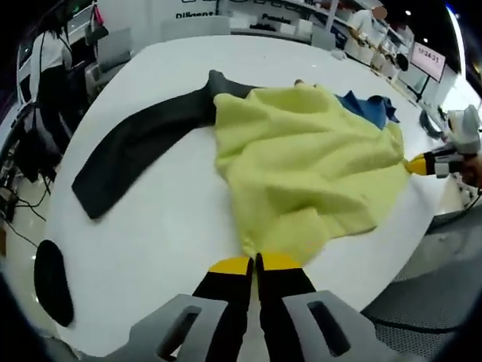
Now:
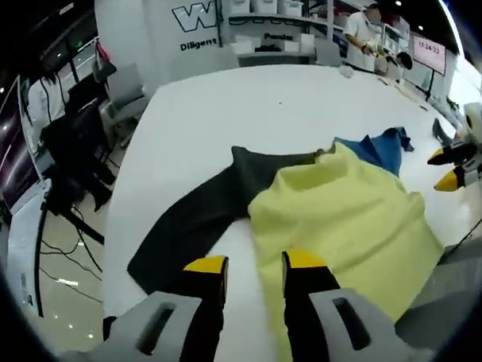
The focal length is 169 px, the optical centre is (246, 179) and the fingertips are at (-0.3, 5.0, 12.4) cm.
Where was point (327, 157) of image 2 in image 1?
[306, 86]
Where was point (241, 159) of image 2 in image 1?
[216, 80]
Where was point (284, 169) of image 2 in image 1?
[259, 89]
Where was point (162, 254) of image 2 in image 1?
[110, 161]
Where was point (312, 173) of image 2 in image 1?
[289, 96]
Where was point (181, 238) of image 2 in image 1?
[135, 142]
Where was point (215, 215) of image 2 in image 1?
[180, 116]
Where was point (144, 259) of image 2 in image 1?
[90, 172]
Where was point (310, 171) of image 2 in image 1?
[286, 92]
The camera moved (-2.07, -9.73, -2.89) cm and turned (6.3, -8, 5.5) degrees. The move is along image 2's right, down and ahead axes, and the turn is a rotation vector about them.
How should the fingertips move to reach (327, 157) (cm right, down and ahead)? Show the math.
Match in image 1: (306, 86)
Lens distortion: too large to triangulate
Depth ≈ 25.7 cm
Right of the camera ≈ 13.5 cm
Down from the camera ≈ -3.7 cm
From the fingertips = (right, down, depth) − fingertips = (13.5, -3.7, 25.7) − (-0.3, 5.0, 12.4) = (13.8, -8.7, 13.3) cm
Would the fingertips close on that exact spot? no
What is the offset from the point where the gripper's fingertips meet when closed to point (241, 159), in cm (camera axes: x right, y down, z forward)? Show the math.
Match in image 1: (216, 80)
Lens distortion: too large to triangulate
Depth ≈ 27.8 cm
Right of the camera = (x − centre x) × depth / focal length = (241 − 246) × 27.8 / 169 = -0.8 cm
Down from the camera = (y − centre y) × depth / focal length = (159 − 179) × 27.8 / 169 = -3.3 cm
From the fingertips = (right, down, depth) − fingertips = (-0.8, -3.3, 27.8) − (-0.3, 5.0, 12.4) = (-0.5, -8.3, 15.4) cm
Would the fingertips close on that exact spot? no
